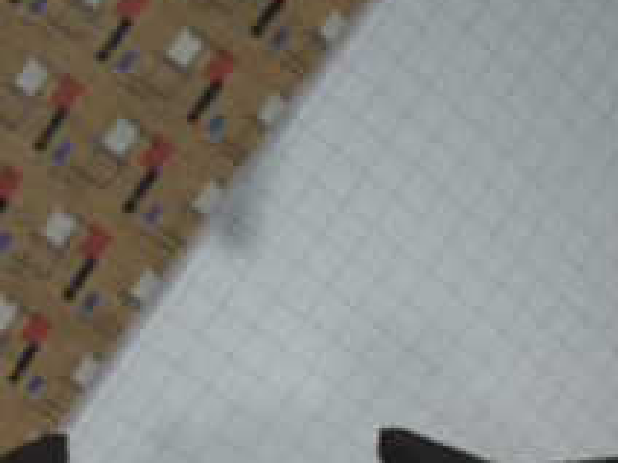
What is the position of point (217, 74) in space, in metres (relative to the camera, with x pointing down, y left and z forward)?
(-0.231, 0.129, 0.993)

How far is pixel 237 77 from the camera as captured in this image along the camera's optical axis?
99.9cm

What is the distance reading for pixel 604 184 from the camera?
0.216 meters

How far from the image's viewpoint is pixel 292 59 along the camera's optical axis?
1.013 m

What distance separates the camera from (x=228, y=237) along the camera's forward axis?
19.4 centimetres

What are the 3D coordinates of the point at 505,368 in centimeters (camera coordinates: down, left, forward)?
(4.2, -6.4, 21.6)

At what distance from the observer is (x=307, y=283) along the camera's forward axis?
0.200 m

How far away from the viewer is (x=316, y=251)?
19.9 cm

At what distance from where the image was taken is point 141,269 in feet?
3.275

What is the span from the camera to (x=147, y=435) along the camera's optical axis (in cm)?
19.5

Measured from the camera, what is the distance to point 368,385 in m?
0.207
